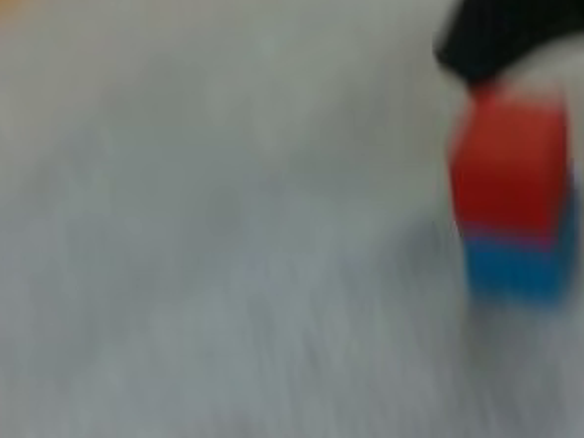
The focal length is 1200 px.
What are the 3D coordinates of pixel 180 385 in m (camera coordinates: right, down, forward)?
(-0.046, 0.069, 0.504)

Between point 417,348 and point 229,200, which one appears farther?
point 229,200

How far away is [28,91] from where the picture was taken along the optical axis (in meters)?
0.66

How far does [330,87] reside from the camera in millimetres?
620

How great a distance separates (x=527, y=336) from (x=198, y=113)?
223 mm

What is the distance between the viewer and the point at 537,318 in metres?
0.49

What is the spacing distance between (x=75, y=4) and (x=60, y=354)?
257 mm

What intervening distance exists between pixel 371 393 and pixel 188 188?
0.16 m

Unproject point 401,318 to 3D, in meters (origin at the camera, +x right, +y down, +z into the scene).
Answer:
(0.046, 0.042, 0.508)

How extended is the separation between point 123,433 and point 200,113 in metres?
0.19

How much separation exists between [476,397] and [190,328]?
13.0 cm

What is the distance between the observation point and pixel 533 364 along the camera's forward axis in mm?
478

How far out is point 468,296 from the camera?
0.51 metres

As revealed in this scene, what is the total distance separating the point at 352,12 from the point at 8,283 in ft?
0.77

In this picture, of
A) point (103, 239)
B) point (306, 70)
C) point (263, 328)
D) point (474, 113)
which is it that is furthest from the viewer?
point (306, 70)

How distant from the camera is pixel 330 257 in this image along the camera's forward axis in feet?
1.77

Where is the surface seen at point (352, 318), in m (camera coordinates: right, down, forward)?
(0.026, 0.043, 0.513)

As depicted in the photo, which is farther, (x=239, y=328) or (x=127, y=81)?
(x=127, y=81)

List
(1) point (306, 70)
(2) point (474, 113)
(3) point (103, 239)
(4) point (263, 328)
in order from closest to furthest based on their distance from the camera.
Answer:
(2) point (474, 113) < (4) point (263, 328) < (3) point (103, 239) < (1) point (306, 70)

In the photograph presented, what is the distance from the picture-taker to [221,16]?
0.68 metres

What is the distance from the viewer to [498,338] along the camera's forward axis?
1.610ft

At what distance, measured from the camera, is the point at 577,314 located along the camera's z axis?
0.49 m

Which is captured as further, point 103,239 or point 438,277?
point 103,239
